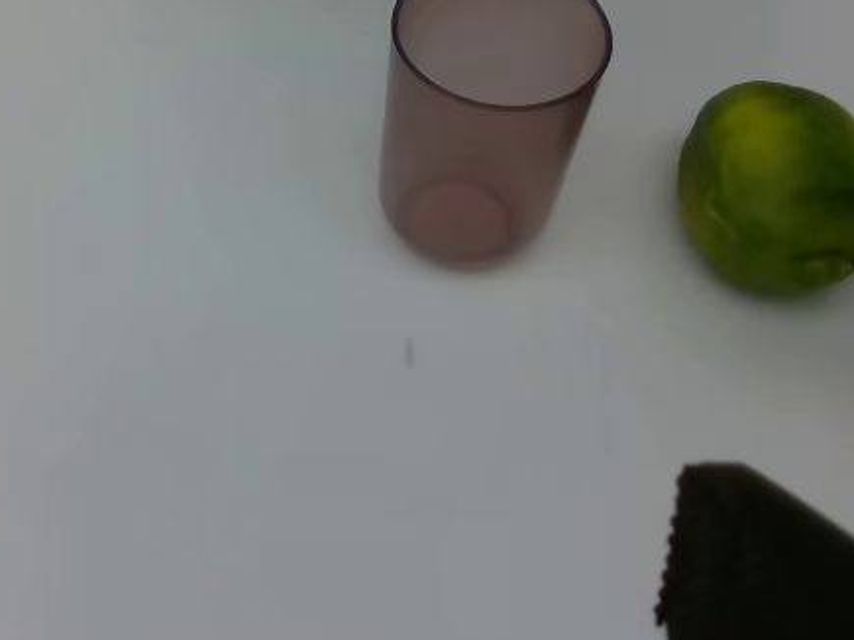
1. If the green fruit @ [780, 181] were pushed straight away from the mauve cup, which way would it move from the camera's view, right or left?
Right
2. Which side of the mauve cup, left or right as the camera sees it, would you poke so that it slides farther from the green fruit @ [780, 181]?
Right
